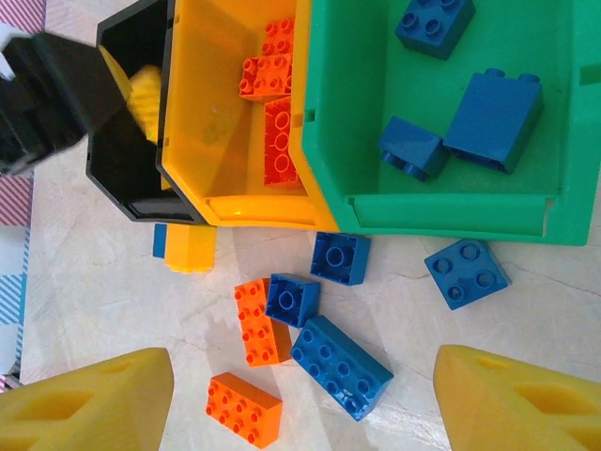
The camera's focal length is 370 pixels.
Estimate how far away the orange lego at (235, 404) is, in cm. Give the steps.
Real size ≈ 6.7 cm
Edges: (208, 390), (278, 428)
Apparent size = √((278 − 208)² + (428 − 390)²) = 80 px
Depth = focal length × real size ÷ apparent size = 370 × 6.7 ÷ 80 = 31.0 cm
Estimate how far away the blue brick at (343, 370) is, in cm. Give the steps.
Real size ≈ 6.3 cm
Edges: (300, 334), (378, 400)
Apparent size = √((378 − 300)² + (400 − 334)²) = 102 px
Depth = focal length × real size ÷ apparent size = 370 × 6.3 ÷ 102 = 22.9 cm
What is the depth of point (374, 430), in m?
0.240
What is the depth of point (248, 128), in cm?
31.3
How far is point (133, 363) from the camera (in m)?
0.080
